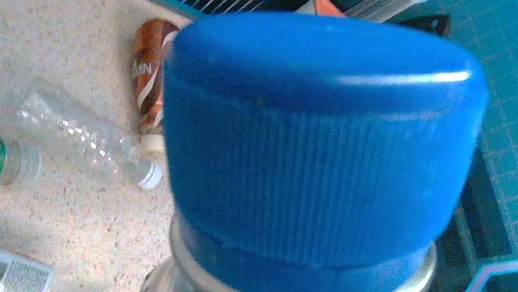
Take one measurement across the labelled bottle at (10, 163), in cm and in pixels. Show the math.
Real span ~ 3.7 cm
Opposite edges: (10, 141), (10, 184)
Span in pixels = 184 - 141 = 43 px
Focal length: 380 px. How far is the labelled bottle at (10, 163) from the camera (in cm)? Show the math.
Depth = focal length * real span / span in pixels = 380 * 3.7 / 43 = 32.7 cm
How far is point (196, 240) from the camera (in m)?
0.062
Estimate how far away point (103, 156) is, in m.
0.378
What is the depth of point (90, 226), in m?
0.385
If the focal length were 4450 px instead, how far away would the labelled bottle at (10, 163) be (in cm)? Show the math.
Depth = focal length * real span / span in pixels = 4450 * 3.7 / 43 = 382.9 cm
